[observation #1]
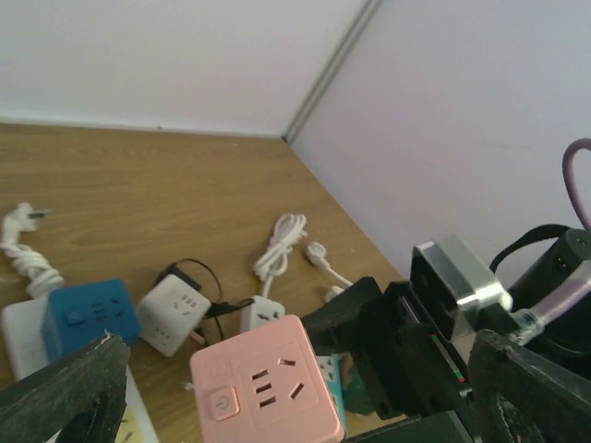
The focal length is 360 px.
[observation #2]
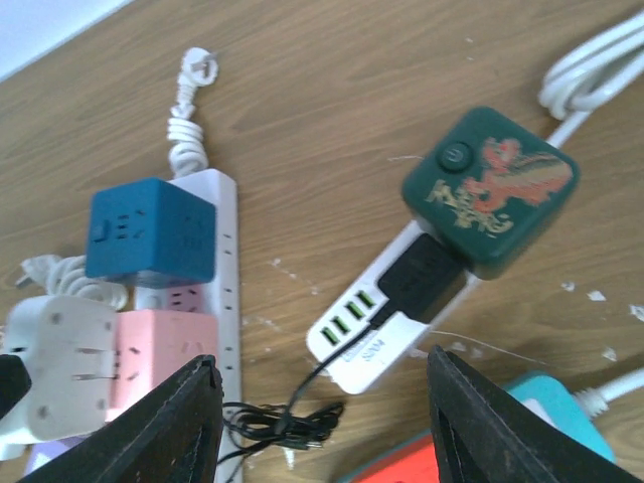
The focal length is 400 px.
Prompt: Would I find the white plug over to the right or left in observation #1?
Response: left

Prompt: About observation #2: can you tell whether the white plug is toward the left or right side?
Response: left

